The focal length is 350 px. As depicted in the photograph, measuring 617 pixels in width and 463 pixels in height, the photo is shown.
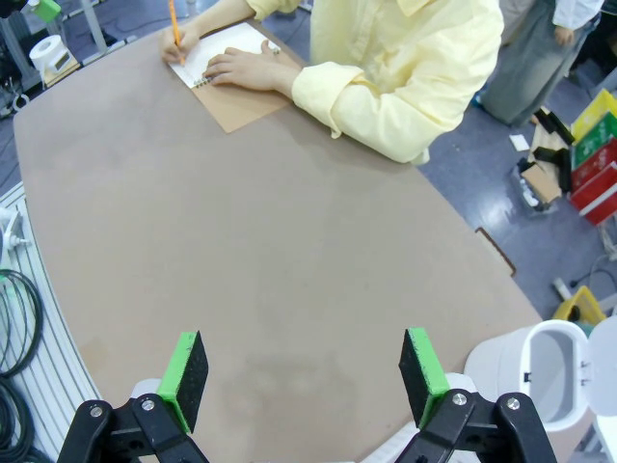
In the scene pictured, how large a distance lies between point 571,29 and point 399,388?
5.501ft

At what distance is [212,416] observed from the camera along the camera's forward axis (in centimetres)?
38.9

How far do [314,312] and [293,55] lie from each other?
0.52m

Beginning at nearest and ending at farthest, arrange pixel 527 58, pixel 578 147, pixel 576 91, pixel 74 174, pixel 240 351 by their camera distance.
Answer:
pixel 240 351, pixel 74 174, pixel 527 58, pixel 578 147, pixel 576 91

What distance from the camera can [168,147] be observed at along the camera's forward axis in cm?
53.6

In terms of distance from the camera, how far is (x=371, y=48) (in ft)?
1.91

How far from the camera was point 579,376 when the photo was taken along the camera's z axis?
31.8 centimetres

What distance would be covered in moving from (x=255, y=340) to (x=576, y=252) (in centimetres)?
202.8

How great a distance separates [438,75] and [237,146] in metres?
0.34

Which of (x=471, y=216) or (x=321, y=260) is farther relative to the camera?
(x=471, y=216)

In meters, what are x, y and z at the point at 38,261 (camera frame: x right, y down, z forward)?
(-0.564, 0.044, 0.575)

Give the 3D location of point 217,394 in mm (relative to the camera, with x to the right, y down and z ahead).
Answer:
(-115, 193, 401)

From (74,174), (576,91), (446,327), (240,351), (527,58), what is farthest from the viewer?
(576,91)

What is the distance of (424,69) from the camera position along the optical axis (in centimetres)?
47.7

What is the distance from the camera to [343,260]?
0.49 m

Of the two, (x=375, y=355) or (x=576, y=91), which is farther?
(x=576, y=91)

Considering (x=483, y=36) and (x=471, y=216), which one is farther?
(x=471, y=216)

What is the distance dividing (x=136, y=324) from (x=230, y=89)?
440 mm

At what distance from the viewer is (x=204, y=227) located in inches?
19.20

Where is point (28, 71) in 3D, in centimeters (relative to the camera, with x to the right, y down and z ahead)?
(-178.4, -107.6, 151.0)

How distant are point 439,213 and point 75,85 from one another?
77.2 cm

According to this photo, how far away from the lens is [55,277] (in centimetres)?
43.0

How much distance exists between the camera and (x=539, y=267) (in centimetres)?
156.0
